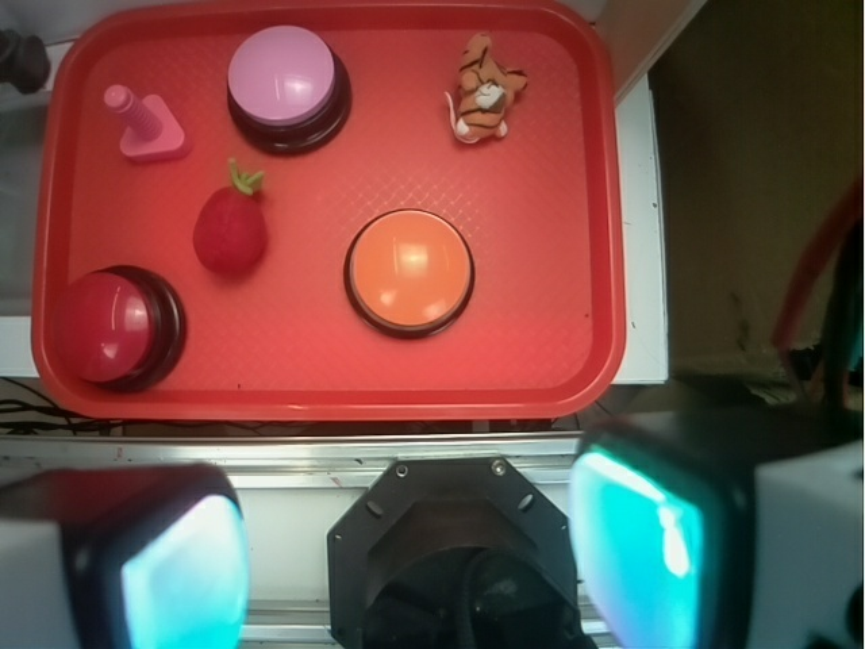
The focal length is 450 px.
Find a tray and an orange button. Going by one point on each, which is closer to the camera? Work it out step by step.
Tray: pixel (569, 203), depth ≈ 31.9 cm
Orange button: pixel (408, 271), depth ≈ 27.5 cm
Depths: 27.5 < 31.9
Answer: orange button
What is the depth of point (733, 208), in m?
0.30
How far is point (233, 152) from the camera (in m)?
0.31
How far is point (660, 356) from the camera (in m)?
0.32
